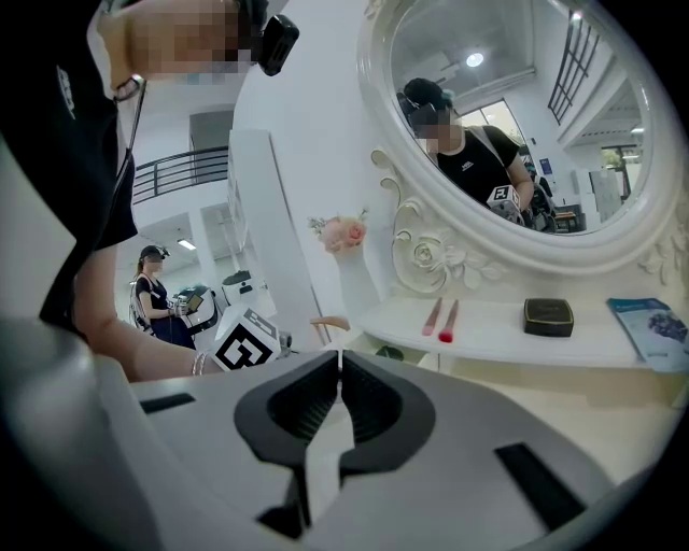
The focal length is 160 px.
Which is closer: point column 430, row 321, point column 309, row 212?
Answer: point column 430, row 321
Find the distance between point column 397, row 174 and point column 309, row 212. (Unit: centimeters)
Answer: 50.6
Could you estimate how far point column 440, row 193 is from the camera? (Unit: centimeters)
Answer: 21.9
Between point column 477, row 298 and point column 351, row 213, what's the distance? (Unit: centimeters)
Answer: 38.1
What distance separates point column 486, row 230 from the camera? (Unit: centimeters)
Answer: 18.6
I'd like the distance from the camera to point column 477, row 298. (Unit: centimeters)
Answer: 23.2
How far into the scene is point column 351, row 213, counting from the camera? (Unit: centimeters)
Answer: 46.6
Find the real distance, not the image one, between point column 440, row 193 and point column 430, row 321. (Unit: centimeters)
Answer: 20.4
